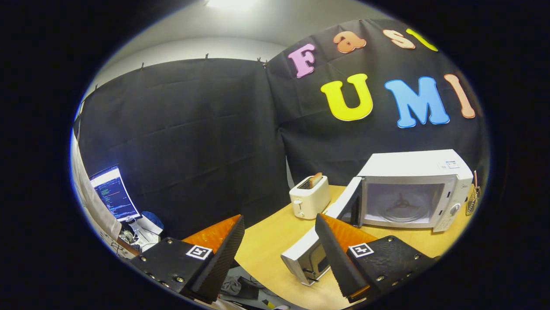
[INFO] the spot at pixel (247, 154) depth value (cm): 98.3
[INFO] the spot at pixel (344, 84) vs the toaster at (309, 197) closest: toaster at (309, 197)
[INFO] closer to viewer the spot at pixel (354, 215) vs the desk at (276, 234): spot at pixel (354, 215)
